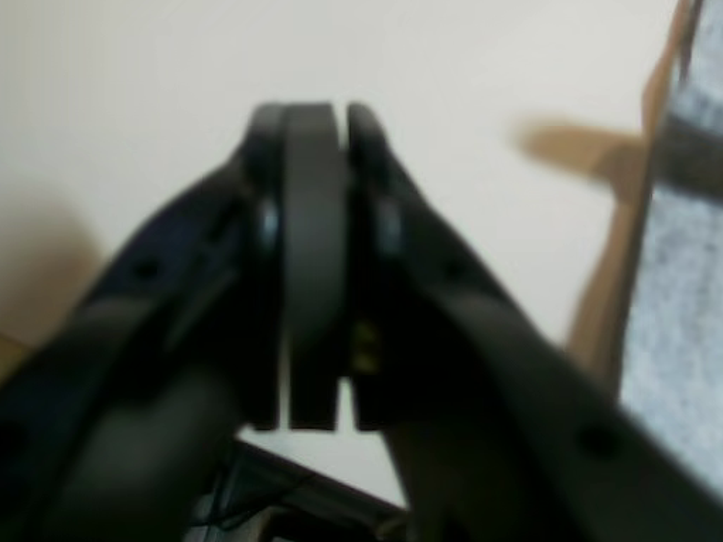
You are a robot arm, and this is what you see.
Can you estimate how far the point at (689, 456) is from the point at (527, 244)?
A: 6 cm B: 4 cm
A
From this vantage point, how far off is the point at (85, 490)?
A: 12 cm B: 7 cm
B
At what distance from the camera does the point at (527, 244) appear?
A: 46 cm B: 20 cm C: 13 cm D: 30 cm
B
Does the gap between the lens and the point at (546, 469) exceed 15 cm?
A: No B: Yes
A
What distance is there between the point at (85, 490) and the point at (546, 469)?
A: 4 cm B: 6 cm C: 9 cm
A
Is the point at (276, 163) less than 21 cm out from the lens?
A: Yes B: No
A
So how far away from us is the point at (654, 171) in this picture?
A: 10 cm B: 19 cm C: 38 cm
B
